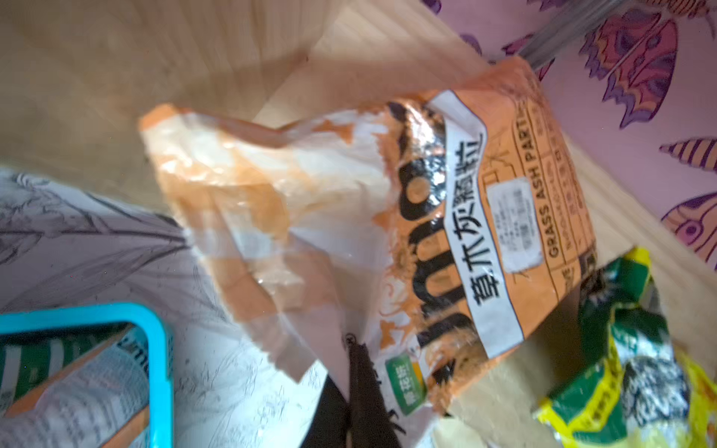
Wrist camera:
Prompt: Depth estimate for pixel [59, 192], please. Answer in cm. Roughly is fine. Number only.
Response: 29

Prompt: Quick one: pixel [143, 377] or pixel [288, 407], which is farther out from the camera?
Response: pixel [288, 407]

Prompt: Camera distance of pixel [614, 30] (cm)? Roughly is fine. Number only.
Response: 35

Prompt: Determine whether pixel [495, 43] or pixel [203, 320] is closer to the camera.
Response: pixel [203, 320]

